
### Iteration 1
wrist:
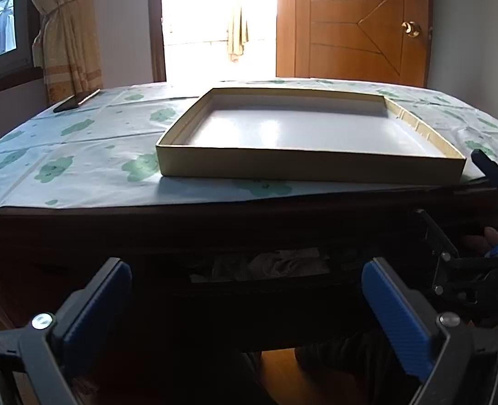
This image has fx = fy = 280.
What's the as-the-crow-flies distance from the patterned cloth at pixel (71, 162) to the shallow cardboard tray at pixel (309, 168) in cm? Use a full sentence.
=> A straight line from the patterned cloth at pixel (71, 162) to the shallow cardboard tray at pixel (309, 168) would be 23.0 cm long.
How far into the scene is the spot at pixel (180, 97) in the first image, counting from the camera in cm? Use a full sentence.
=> As far as I can tell, the spot at pixel (180, 97) in the first image is 47.2 cm from the camera.
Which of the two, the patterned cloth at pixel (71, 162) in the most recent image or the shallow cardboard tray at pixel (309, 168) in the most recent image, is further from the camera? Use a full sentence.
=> When the patterned cloth at pixel (71, 162) in the most recent image and the shallow cardboard tray at pixel (309, 168) in the most recent image are compared by camera distance, the farther is the patterned cloth.

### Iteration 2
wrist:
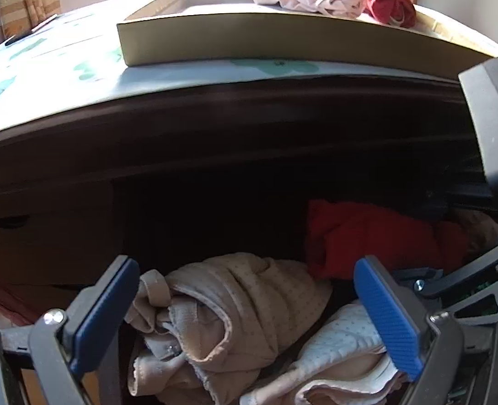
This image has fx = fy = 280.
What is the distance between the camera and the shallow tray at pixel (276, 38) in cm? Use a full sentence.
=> The shallow tray at pixel (276, 38) lies at roughly 13.0 cm from the camera.
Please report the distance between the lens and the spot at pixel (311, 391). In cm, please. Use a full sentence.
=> The depth of the spot at pixel (311, 391) is 10.5 cm.
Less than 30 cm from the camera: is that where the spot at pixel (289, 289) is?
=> Yep
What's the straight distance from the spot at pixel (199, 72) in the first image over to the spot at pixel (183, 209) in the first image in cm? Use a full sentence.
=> As the crow flies, the spot at pixel (199, 72) in the first image to the spot at pixel (183, 209) in the first image is 292.0 cm.
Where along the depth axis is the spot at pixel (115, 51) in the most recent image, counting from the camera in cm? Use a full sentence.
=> The spot at pixel (115, 51) in the most recent image sits 16.4 cm from the camera.
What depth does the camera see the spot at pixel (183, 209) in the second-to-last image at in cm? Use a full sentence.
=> The distance between the lens and the spot at pixel (183, 209) in the second-to-last image is 18.2 cm.
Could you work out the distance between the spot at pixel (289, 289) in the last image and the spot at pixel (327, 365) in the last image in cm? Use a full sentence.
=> The distance separating the spot at pixel (289, 289) in the last image and the spot at pixel (327, 365) in the last image is roughly 5.5 cm.
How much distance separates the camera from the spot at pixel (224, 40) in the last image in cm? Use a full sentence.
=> Relative to the camera, the spot at pixel (224, 40) in the last image sits at a depth of 13.2 cm.
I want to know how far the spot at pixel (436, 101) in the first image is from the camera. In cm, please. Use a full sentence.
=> As far as I can tell, the spot at pixel (436, 101) in the first image is 52.7 cm from the camera.
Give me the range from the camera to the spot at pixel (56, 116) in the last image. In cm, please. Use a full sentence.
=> The distance from the camera to the spot at pixel (56, 116) in the last image is 10.7 cm.
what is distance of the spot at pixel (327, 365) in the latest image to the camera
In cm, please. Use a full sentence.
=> Along the camera's viewing axis, the spot at pixel (327, 365) in the latest image is 10.8 cm out.
